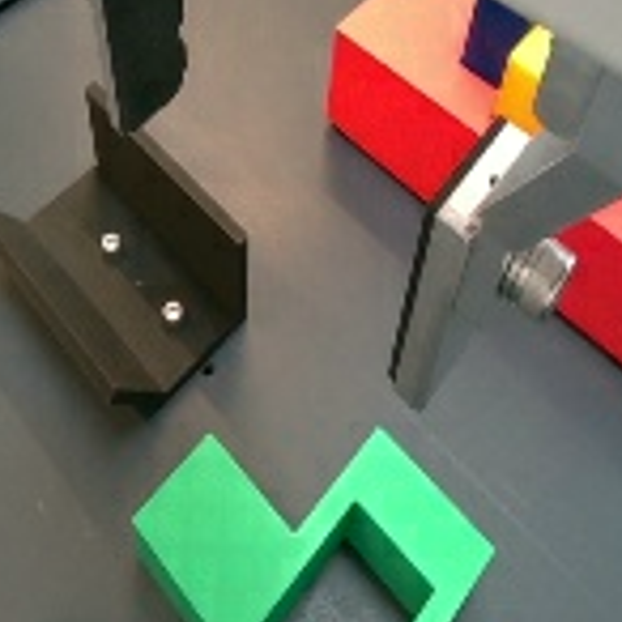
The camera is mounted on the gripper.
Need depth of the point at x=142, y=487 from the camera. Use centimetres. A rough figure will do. 30
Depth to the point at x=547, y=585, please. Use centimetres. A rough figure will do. 30
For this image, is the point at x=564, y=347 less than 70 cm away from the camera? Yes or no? yes
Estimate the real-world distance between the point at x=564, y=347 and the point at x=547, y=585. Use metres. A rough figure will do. 0.10
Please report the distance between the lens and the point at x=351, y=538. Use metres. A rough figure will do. 0.30
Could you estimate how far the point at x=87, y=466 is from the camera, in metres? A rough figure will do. 0.30
